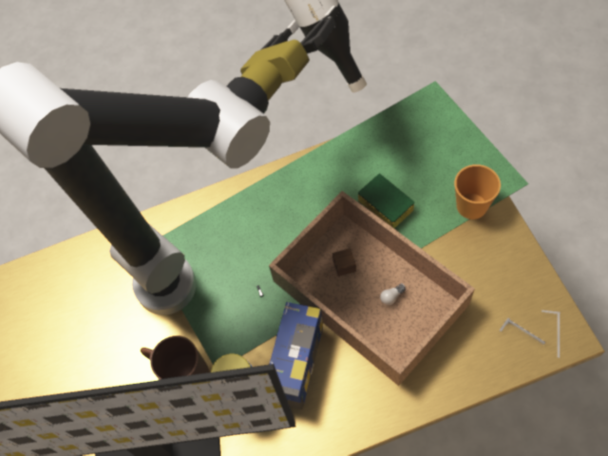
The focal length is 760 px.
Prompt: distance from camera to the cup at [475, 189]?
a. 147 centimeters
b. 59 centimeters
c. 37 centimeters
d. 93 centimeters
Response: a

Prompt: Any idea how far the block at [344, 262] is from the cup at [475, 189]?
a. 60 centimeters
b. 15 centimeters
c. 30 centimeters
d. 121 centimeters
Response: c

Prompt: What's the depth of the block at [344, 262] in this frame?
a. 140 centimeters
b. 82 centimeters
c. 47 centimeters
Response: a

